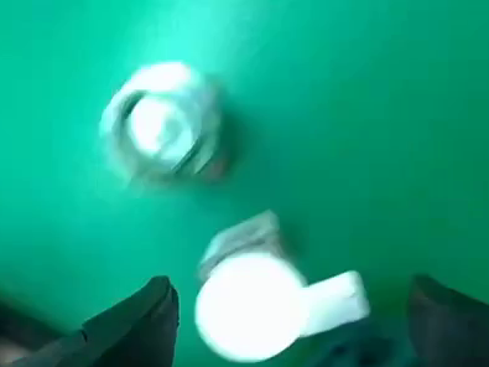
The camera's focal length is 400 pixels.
Compute the distance along the gripper's forward axis from the finger tips to the white-capped jar @ (x=248, y=304). In millimetres, please. 55 mm.
My fingers vs the white-capped jar @ (x=248, y=304): how far apart, left to right (millimetres)? Left by 13 mm.
In the tool frame, what's the up/down move from the current aim to the white-capped jar @ (x=248, y=304) (millimetres)? Down by 35 mm.
